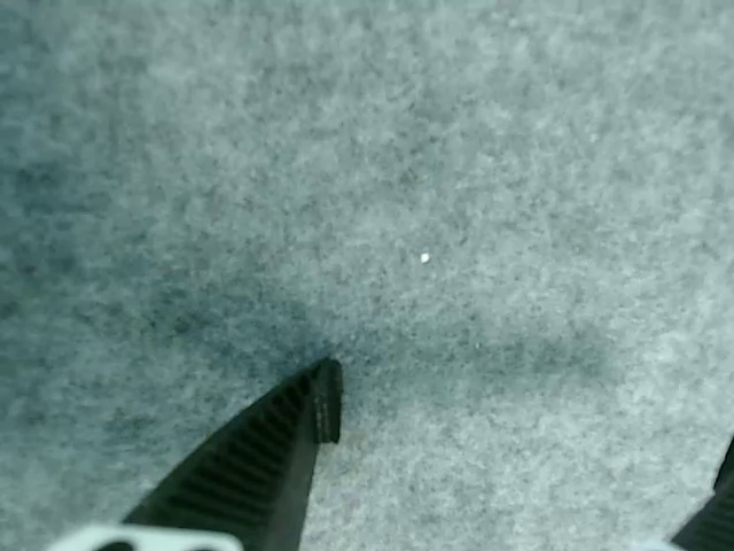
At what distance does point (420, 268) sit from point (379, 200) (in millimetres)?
18

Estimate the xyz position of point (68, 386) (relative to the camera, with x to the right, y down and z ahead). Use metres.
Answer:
(-0.066, 0.023, 0.109)

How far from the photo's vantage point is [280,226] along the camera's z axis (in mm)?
111

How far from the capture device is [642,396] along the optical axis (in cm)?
12.6

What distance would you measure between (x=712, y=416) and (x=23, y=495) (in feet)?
0.53

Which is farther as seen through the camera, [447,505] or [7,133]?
[447,505]

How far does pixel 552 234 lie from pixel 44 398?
0.12m

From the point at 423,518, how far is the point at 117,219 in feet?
0.31

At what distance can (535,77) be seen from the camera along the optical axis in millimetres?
113

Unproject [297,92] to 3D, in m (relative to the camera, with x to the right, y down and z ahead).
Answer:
(-0.017, -0.038, 0.107)

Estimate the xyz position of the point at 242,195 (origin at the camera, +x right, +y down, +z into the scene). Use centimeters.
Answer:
(-2.9, -1.7, 10.9)

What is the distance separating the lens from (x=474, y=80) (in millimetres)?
111

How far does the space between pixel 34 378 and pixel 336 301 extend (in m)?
0.07

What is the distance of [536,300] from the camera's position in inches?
4.71

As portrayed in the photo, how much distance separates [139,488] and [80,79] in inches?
3.38

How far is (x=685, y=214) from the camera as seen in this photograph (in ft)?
0.40

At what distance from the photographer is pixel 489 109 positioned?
11.2 cm

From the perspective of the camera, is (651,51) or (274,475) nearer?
(274,475)

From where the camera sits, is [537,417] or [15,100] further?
[537,417]

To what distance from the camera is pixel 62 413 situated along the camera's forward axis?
110 mm

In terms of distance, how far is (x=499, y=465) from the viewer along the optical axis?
12.3 cm
